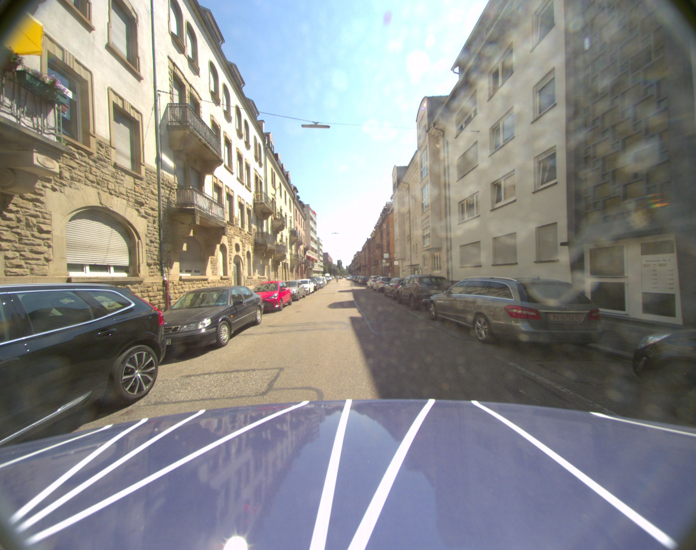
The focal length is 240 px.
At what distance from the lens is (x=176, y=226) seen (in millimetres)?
10301

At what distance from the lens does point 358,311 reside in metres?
11.1

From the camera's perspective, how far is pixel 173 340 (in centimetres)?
491

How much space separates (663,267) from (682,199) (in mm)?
1614

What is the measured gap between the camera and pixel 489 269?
42.0 ft

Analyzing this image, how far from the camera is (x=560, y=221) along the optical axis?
340 inches

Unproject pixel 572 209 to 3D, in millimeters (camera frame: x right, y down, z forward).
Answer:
(7283, -2213, 7975)

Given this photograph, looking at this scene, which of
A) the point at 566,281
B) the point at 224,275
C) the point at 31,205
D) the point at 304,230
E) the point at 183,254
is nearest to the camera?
the point at 31,205

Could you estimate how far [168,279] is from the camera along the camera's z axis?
33.0ft

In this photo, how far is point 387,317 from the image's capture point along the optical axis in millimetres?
9587

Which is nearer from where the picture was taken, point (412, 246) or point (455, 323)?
point (455, 323)

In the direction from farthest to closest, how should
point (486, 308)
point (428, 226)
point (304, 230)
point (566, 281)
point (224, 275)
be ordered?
point (304, 230) → point (428, 226) → point (224, 275) → point (566, 281) → point (486, 308)

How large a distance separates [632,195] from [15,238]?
16.7 meters

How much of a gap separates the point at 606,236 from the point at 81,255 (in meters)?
15.1

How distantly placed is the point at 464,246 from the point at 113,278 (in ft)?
54.6

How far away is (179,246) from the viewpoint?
10.3m

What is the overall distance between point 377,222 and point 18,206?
5437 centimetres

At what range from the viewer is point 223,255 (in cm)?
1549

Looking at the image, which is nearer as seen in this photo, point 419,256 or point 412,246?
point 419,256

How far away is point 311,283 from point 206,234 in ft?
36.5

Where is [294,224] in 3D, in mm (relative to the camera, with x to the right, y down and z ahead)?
(-9302, -9021, 41730)

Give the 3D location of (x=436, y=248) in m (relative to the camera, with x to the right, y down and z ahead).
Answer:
(6.58, -2.18, 18.51)
